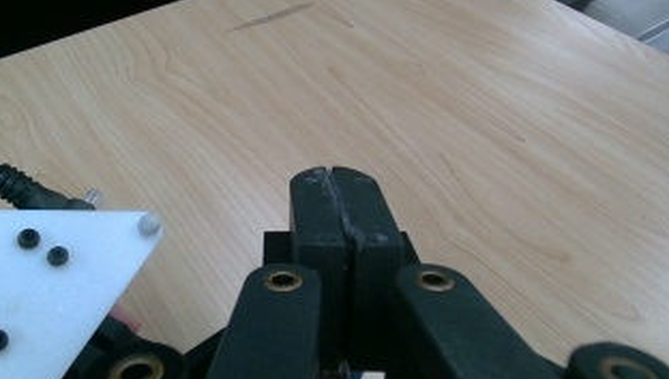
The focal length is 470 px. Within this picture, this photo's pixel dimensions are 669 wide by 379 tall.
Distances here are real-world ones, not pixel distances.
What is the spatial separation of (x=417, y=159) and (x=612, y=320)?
0.453 feet

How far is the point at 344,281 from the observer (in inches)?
3.21

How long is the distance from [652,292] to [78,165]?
34.3cm

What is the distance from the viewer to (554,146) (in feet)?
1.087

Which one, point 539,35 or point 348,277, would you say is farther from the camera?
point 539,35

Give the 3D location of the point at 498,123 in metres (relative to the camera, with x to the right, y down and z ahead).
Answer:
(0.116, -0.048, 0.343)

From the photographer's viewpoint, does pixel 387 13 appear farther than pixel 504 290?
Yes

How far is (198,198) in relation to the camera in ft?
0.915

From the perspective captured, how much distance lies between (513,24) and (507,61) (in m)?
0.060

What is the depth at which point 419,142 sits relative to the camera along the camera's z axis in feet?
1.064

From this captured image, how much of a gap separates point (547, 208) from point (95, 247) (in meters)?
0.267

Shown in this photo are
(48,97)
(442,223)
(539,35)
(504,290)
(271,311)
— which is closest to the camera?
(271,311)

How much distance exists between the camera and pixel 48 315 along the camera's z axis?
3.59 inches

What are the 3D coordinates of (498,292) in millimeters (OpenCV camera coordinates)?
(86, 55, 256)

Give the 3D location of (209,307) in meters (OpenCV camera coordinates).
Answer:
(-0.065, 0.061, 0.236)

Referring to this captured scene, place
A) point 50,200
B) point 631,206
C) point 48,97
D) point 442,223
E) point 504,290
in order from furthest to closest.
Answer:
point 48,97, point 631,206, point 442,223, point 504,290, point 50,200

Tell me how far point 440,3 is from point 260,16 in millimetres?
170

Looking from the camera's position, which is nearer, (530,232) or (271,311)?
(271,311)

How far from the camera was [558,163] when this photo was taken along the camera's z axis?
322 millimetres

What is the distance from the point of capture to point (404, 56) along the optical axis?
38.6cm

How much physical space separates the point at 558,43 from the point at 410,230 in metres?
0.249

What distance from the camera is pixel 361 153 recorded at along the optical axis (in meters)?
0.313

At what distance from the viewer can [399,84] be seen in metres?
0.362
